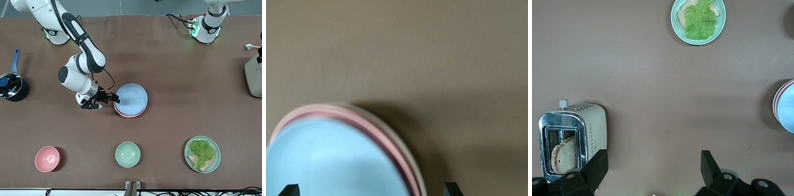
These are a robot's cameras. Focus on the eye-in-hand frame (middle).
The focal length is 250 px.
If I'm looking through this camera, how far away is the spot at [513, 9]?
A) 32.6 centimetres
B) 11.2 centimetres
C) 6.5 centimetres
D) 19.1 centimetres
D
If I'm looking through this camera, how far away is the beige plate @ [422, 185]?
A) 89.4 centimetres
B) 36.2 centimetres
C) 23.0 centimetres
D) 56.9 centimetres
C
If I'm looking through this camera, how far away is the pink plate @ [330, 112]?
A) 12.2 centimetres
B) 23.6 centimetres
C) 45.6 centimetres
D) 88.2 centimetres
B
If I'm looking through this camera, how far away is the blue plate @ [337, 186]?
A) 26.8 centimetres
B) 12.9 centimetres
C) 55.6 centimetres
A
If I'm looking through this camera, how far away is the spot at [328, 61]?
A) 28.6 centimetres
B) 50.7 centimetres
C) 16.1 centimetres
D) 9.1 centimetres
A
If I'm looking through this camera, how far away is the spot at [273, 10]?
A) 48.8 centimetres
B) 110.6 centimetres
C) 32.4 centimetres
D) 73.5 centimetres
C
